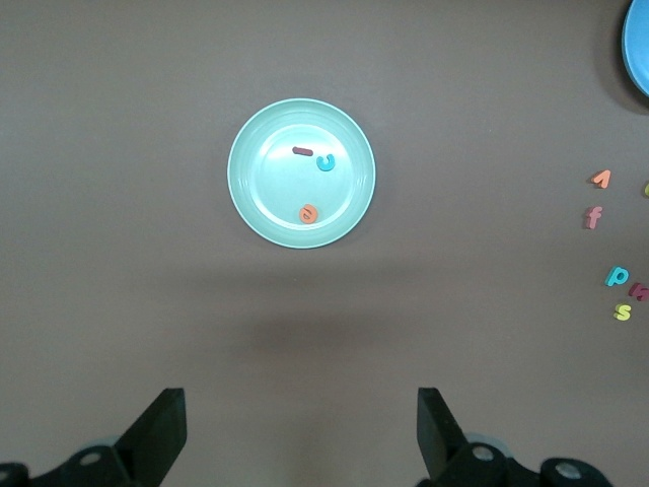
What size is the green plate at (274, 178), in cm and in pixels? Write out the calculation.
Physical span ≈ 19.7 cm
Edges: (301, 98), (301, 248)
Span in pixels = 248 − 98 = 150 px
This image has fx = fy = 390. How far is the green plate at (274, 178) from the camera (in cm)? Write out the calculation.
Depth = focal length × physical span / span in pixels = 390 × 19.7 / 150 = 51.2 cm
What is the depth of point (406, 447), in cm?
61.9
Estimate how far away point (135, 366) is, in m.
0.581
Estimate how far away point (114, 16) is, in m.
0.507
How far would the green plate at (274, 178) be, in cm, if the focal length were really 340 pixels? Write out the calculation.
Depth = focal length × physical span / span in pixels = 340 × 19.7 / 150 = 44.7 cm
